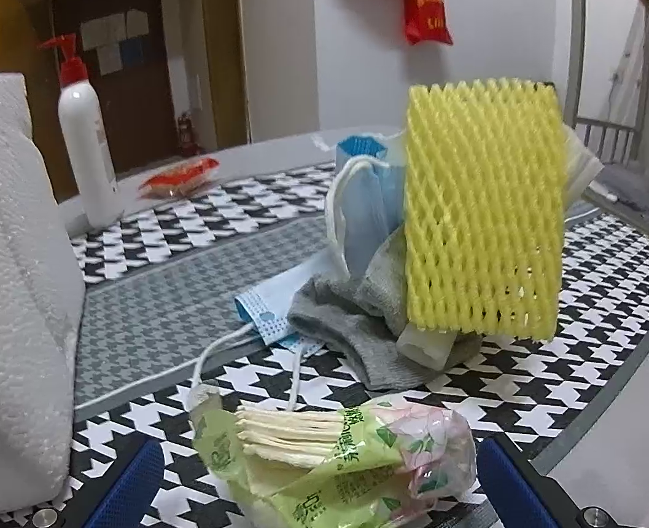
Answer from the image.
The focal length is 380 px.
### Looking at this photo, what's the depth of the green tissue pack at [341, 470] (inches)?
Estimated at 3.5 in.

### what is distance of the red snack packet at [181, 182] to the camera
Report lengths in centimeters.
Roughly 35.6 cm.

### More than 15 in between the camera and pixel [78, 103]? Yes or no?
no

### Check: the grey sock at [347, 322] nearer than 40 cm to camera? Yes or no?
yes

